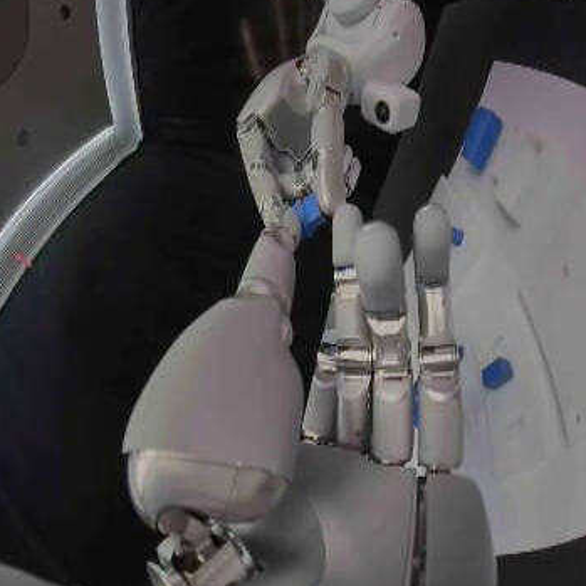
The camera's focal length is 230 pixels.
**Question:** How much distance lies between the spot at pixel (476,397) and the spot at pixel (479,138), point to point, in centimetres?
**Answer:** That's roughly 23.1 centimetres.

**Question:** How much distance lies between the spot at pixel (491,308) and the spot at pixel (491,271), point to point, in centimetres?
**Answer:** That's roughly 3.4 centimetres.

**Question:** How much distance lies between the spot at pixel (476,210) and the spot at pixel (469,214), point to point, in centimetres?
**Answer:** That's roughly 1.3 centimetres.

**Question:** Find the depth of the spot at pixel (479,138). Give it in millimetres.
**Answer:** Approximately 194 millimetres.

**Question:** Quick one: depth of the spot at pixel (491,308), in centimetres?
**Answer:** Its depth is about 18.2 centimetres.

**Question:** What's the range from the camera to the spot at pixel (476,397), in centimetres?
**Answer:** 17.3 centimetres, roughly.

